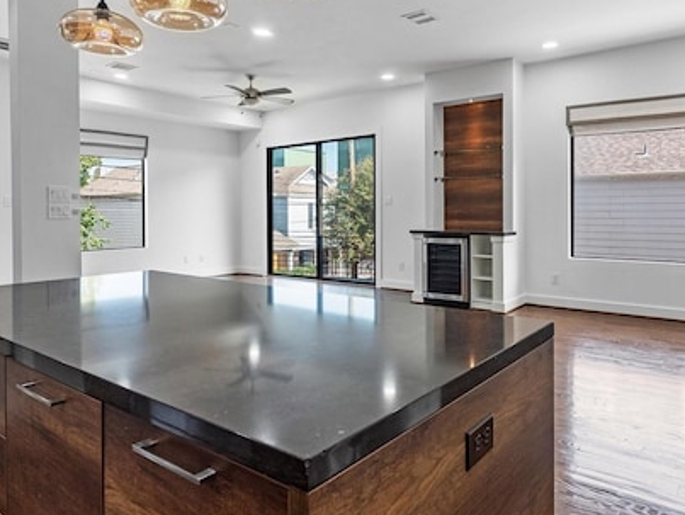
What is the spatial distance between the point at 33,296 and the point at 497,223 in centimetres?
548

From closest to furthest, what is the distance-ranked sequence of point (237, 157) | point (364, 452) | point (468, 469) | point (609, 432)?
point (364, 452)
point (468, 469)
point (609, 432)
point (237, 157)

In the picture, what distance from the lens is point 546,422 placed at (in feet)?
4.73

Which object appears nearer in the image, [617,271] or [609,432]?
[609,432]

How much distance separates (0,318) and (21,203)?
255 cm

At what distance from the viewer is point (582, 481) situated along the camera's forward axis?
2440 mm

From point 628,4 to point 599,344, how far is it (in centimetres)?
297

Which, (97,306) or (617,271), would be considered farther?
(617,271)

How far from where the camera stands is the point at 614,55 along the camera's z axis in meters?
5.61

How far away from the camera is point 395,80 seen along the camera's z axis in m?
7.13

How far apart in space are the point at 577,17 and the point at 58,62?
442cm

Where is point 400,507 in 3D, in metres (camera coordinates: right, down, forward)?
(0.09, 0.39, 0.86)

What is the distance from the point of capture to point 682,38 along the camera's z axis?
519 centimetres

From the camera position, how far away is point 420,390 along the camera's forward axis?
0.93 m

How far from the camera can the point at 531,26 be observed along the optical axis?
4.86 meters

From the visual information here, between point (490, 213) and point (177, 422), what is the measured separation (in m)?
6.10

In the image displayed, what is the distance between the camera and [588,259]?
238 inches

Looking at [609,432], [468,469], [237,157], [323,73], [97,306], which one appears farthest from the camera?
[237,157]

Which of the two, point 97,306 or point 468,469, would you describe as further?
point 97,306

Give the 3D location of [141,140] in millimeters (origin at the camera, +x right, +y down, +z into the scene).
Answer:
(-3107, -1842, 8014)

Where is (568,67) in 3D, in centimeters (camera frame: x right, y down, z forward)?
(267, -226, 595)

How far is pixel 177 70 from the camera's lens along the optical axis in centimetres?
649

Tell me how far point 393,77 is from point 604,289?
3.75 meters
